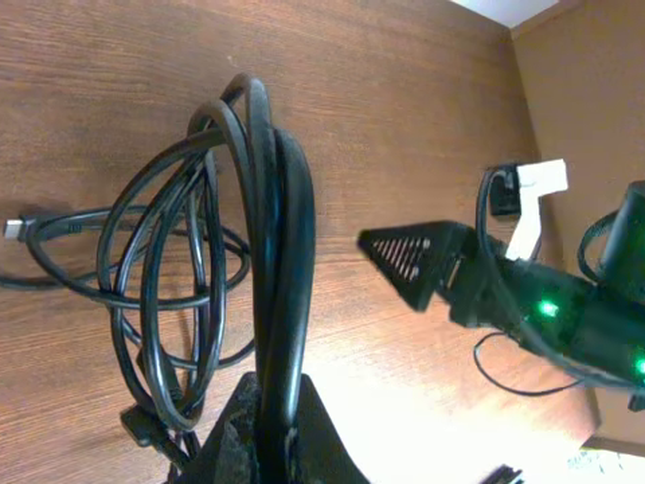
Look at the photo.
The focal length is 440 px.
Which lies at the greater depth: point (114,124) or point (625,453)?
Answer: point (625,453)
dist point (120,129) to point (442,463)? In centimetres, please. Leave out the unit.
Answer: 52.0
From the camera's point of view, is point (535,348) more than 20 cm away? Yes or no?
Answer: yes
Between point (550,84) and point (120,129), which is at greater depth?
Answer: point (550,84)
Along the viewing direction, how far away is point (253,401)? In centimetres, please. Leave out the unit.
Answer: 7.7
What is the direct line distance between point (625,453) and point (253,401)? In centimetres, please. Leave out the unit.
Answer: 104.1
distance camera point (442,463)
In centimetres, please. Leave out the unit.
Answer: 54.5
how far between point (550,84) and point (114,124)
In centimetres, please. Leave out the unit.
Answer: 87.8
